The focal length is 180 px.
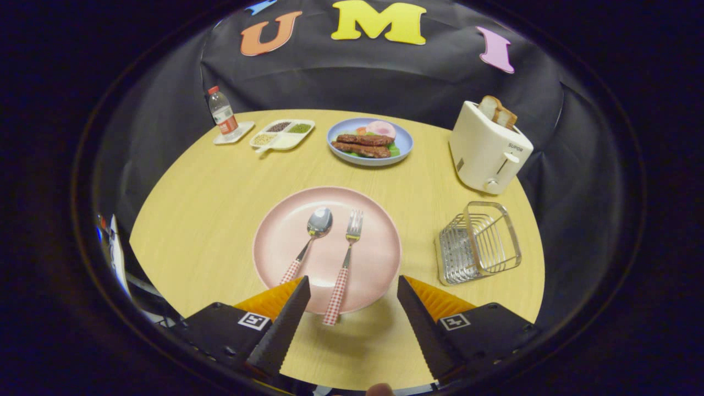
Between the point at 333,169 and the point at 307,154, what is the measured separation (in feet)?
0.276

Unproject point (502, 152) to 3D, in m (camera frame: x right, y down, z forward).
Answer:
(0.250, -0.097, 0.214)

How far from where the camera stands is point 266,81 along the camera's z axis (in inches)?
20.12

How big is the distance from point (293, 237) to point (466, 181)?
1.128 ft

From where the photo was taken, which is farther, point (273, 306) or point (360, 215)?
point (360, 215)

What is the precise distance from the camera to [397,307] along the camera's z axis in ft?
0.594

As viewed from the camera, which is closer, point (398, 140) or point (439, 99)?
point (398, 140)

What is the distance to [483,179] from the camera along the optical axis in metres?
0.282

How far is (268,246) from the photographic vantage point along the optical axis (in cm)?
21.8

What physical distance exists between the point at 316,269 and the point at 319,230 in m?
0.063

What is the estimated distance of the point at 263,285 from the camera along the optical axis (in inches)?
7.47

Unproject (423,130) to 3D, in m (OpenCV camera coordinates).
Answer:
(0.203, -0.248, 0.473)

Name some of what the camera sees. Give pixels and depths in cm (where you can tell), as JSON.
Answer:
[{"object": "metal spoon", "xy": [308, 242], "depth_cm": 22.7}, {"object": "round pale wooden table", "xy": [209, 209], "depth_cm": 25.7}, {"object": "silver wire cutlery holder", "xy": [478, 242]}, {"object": "metal fork", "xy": [345, 263], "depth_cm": 20.9}, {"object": "round pink plate", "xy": [374, 258], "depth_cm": 22.2}]

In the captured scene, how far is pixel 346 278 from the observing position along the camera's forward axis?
0.195 m

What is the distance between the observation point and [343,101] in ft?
1.913

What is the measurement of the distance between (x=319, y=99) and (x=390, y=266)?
2.316 ft

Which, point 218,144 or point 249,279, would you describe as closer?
point 249,279

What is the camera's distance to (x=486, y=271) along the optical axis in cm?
12.4
